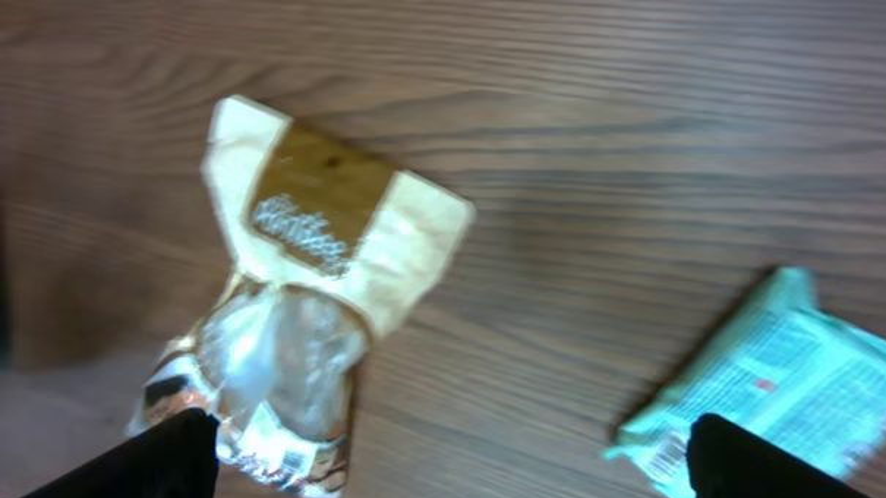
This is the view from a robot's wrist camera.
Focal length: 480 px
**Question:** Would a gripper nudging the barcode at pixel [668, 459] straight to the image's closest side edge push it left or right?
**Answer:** right

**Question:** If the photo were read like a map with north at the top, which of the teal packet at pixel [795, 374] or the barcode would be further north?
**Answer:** the teal packet

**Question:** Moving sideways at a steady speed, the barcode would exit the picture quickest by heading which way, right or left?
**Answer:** right

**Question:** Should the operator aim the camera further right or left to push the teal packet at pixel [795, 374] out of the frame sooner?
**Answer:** left

